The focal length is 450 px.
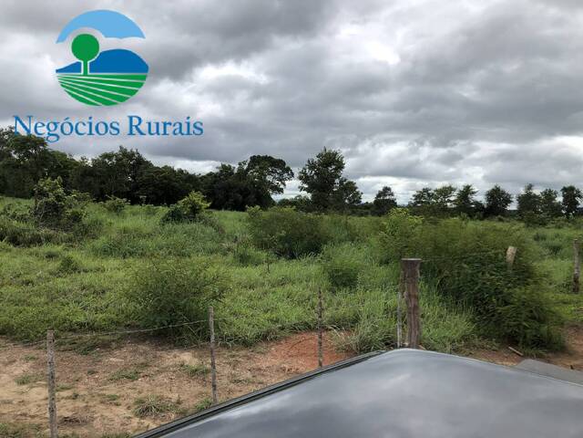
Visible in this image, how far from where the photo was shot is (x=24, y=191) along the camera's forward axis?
3209cm

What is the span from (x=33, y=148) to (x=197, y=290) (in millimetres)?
31164

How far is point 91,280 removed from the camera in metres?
8.50

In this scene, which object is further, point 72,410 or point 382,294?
point 382,294

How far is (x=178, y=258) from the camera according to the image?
7023 mm

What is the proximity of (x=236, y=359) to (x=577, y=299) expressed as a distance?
7223mm

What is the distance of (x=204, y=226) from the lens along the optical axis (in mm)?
15359

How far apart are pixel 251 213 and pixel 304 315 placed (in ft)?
27.6

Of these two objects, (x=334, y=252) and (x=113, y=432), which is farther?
(x=334, y=252)

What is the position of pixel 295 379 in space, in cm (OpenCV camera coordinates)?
(1, 50, 142)

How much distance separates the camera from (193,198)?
16.5 metres

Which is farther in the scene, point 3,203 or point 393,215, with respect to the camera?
point 3,203

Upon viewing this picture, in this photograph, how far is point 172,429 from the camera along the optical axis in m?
1.18

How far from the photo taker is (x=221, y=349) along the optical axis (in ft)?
19.3

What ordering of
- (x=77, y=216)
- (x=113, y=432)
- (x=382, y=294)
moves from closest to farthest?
(x=113, y=432), (x=382, y=294), (x=77, y=216)

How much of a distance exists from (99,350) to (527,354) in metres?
5.76

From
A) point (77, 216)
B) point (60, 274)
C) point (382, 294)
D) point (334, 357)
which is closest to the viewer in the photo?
point (334, 357)

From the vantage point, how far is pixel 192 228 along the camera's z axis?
1469 cm

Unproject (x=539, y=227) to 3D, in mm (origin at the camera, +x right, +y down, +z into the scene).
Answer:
(12167, 424, 22266)

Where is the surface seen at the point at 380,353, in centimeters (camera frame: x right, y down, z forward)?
(31, 47, 158)

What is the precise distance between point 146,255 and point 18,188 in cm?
2575

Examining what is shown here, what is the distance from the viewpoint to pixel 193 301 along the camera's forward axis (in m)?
6.39

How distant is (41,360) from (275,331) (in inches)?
117
